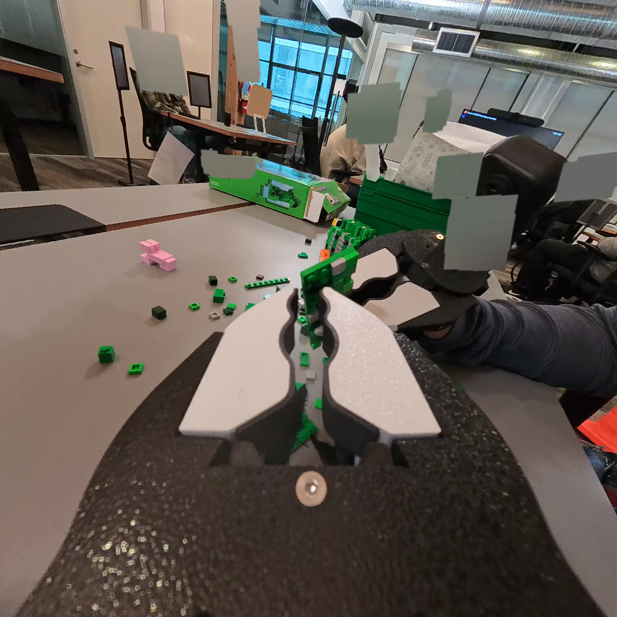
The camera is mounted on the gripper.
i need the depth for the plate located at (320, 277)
136 mm.
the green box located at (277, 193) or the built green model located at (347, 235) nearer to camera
The built green model.
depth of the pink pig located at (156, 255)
301 mm.
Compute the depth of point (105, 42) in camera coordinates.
2896 mm.
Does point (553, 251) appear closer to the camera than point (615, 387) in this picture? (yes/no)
No.
